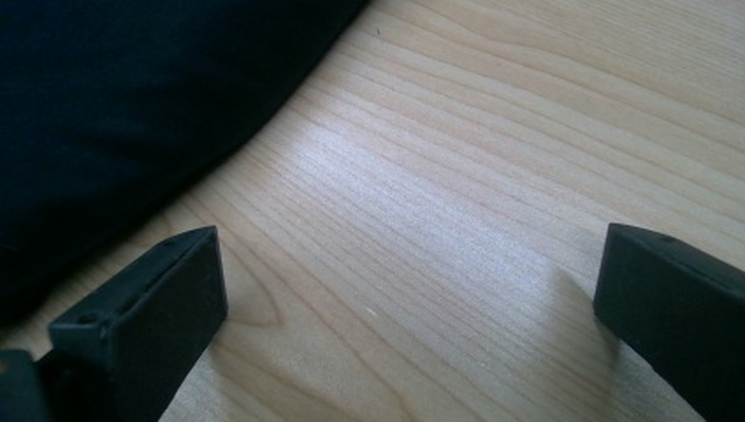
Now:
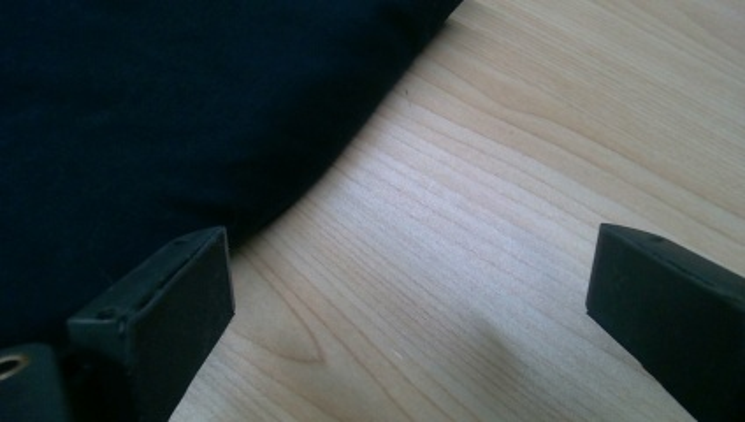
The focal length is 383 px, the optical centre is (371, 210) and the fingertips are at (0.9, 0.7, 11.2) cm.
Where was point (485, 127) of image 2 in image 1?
[469, 61]
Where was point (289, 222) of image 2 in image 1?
[238, 168]
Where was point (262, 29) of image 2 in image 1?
out of view
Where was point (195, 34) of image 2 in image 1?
out of view
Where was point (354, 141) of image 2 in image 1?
[313, 81]
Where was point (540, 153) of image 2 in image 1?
[533, 84]
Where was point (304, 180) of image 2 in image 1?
[247, 117]
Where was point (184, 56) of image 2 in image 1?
out of view
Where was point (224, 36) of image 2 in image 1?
out of view
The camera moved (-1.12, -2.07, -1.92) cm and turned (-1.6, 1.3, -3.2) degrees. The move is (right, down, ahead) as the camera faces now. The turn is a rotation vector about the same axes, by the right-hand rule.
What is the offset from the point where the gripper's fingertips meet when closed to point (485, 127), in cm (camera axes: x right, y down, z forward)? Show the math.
Match in image 1: (469, 61)
Lens distortion: small
Without the rotation = (469, 61) rotated by (1.6, -1.3, 3.2) degrees = (469, 55)
Shift in y = 55 − 127 = -72 px
Pixels from centre = 55 − 210 = -155 px
Depth = (focal length × move down − pixels from centre × move ahead) ÷ shift = (383 × (-2.07) − (-155) × (-1.92)) ÷ (-72) = (-792.81 − 297.6) ÷ (-72) = -1090.41 ÷ (-72) = 15.1 cm
Right of the camera = (x − centre x) × depth ÷ focal length = (485 − 371) × 15.1 ÷ 383 = 4.5 cm
Down from the camera = (y − centre y) × depth ÷ focal length = (127 − 210) × 15.1 ÷ 383 = -3.3 cm
From the fingertips = (right, down, depth) − fingertips = (4.5, -3.3, 15.1) − (0.9, 0.7, 11.2) = (3.6, -4.0, 3.9) cm
Between the fingers? no
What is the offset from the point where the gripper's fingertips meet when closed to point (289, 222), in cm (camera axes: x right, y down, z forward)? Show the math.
Match in image 1: (238, 168)
Lens distortion: small
Without the rotation = (238, 168) rotated by (1.6, -1.3, 3.2) degrees = (231, 149)
Shift in y = 149 − 222 = -73 px
Pixels from centre = 149 − 210 = -61 px
Depth = (focal length × move down − pixels from centre × move ahead) ÷ shift = (383 × (-2.07) − (-61) × (-1.92)) ÷ (-73) = (-792.81 − 117.12) ÷ (-73) = -909.93 ÷ (-73) = 12.5 cm
Right of the camera = (x − centre x) × depth ÷ focal length = (289 − 371) × 12.5 ÷ 383 = -2.7 cm
Down from the camera = (y − centre y) × depth ÷ focal length = (222 − 210) × 12.5 ÷ 383 = 0.4 cm
From the fingertips = (right, down, depth) − fingertips = (-2.7, 0.4, 12.5) − (0.9, 0.7, 11.2) = (-3.6, -0.3, 1.3) cm
Between the fingers? maybe
